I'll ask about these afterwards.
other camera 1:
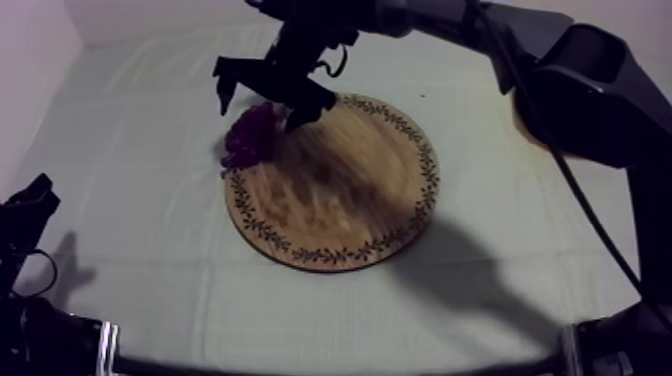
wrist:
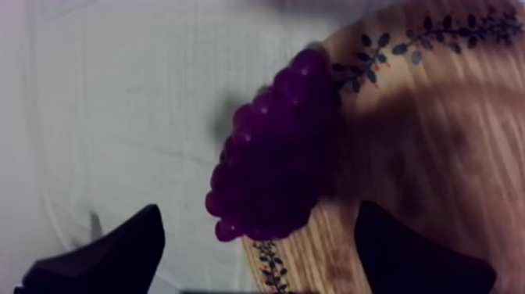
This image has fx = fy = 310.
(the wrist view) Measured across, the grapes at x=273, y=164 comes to 2.4 inches.
